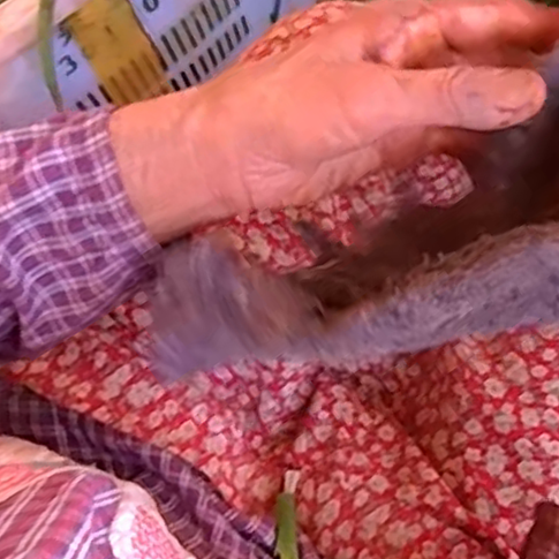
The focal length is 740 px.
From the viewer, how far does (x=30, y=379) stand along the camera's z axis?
0.411m

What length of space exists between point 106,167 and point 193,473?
0.178 m

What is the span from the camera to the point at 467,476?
366mm

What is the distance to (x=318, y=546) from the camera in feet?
1.235

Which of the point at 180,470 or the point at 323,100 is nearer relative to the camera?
the point at 323,100

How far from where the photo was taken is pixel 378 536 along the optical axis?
1.190 ft

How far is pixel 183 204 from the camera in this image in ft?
0.933

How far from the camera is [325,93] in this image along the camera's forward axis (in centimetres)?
24.9

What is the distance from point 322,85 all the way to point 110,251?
0.350 feet

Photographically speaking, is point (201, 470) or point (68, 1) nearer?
point (201, 470)

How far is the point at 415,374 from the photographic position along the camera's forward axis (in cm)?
45.2

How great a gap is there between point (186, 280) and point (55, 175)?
5.9 centimetres

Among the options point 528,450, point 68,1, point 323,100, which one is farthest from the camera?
point 68,1

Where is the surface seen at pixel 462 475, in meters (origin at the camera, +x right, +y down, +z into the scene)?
(0.094, 0.101, 0.368)

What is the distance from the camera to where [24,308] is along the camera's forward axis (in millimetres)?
313

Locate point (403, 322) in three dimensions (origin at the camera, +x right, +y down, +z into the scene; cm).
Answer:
(3.8, 1.3, 22.2)

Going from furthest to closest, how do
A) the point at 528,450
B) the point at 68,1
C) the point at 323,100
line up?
1. the point at 68,1
2. the point at 528,450
3. the point at 323,100

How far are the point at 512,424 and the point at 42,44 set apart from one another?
41.2 cm

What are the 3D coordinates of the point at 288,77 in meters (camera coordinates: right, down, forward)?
(0.004, -0.067, 0.254)

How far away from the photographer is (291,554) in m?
0.373

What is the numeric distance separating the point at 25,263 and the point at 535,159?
0.644ft

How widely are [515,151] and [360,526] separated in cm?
20.9
